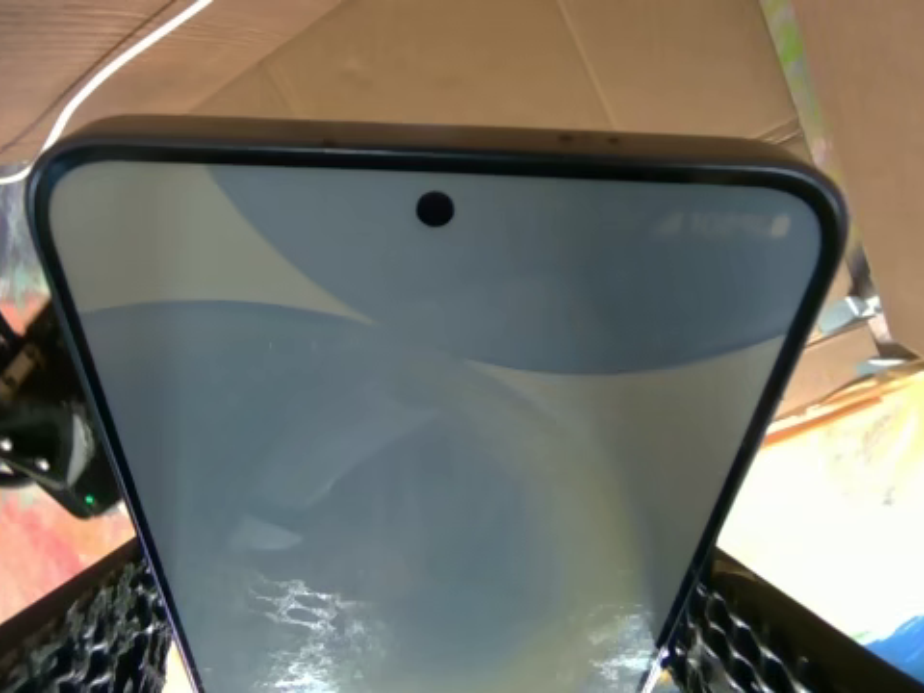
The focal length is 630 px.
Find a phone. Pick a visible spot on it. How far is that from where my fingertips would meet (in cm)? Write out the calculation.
Where the fingertips would meet: pixel (428, 569), depth ≈ 9.5 cm
Phone: pixel (439, 335), depth ≈ 6.5 cm
Ahead = object depth − fingertip depth = 6.5 − 9.5 = -3.0 cm
Right of the fingertips ≈ 0.1 cm
Down from the fingertips ≈ -3.5 cm
Total distance = √(ahead² + right² + down²) = √((-3.0)² + 0.1² + (-3.5)²) = 4.6 cm
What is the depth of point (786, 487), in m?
1.063
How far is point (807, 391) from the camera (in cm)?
100.2
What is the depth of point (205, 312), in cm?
6.4
